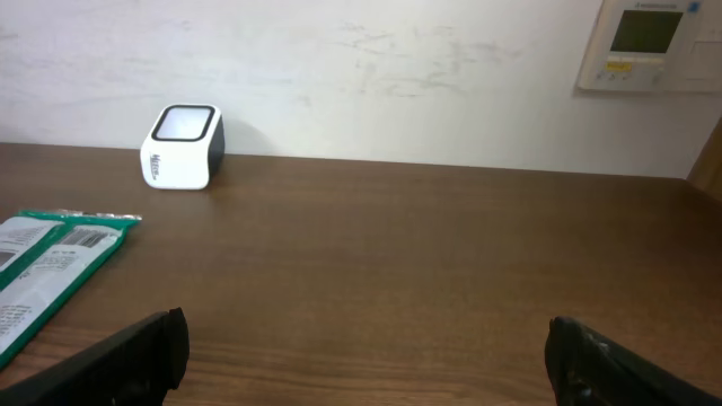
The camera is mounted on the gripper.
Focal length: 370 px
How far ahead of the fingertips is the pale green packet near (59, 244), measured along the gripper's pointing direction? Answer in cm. 24.1
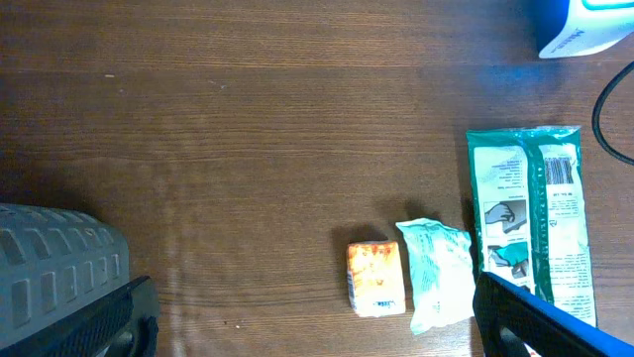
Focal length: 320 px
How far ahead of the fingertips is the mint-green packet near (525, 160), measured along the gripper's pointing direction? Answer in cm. 26.4
